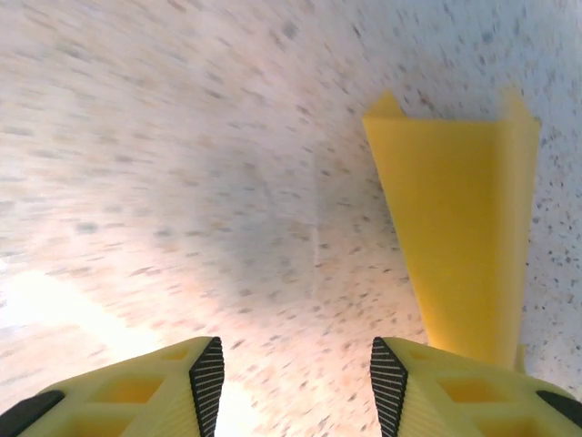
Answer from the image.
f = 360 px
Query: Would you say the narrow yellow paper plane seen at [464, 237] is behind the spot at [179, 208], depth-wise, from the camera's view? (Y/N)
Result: Y
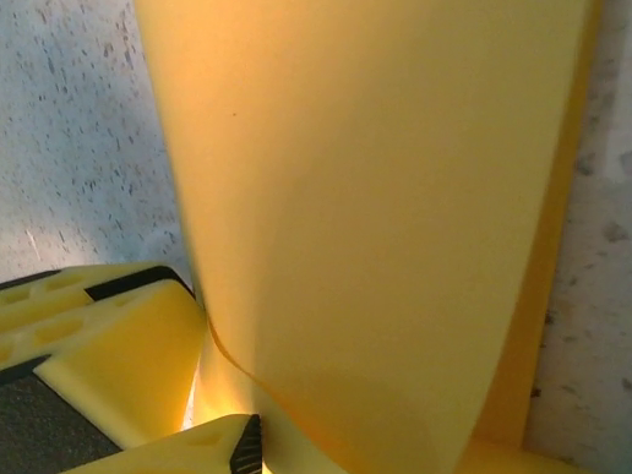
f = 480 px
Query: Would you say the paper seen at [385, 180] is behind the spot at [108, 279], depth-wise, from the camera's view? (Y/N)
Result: N
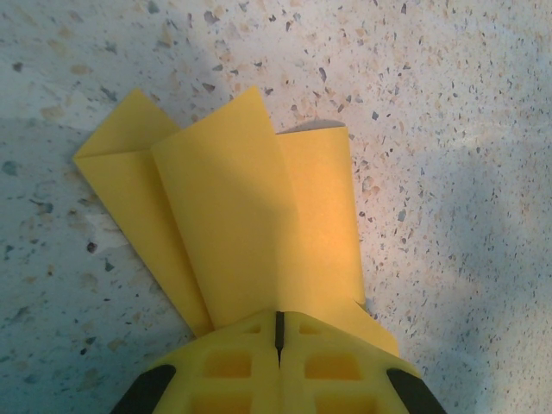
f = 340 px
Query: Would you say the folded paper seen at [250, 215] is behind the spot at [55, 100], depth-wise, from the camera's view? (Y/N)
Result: Y
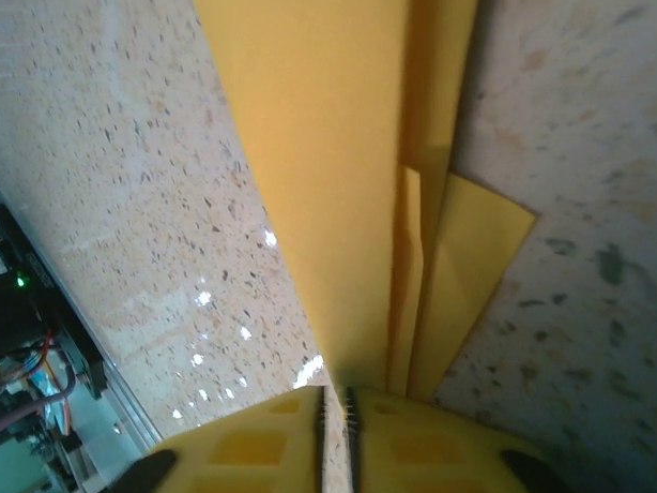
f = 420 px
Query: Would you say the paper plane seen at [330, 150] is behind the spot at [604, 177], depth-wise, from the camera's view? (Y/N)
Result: Y
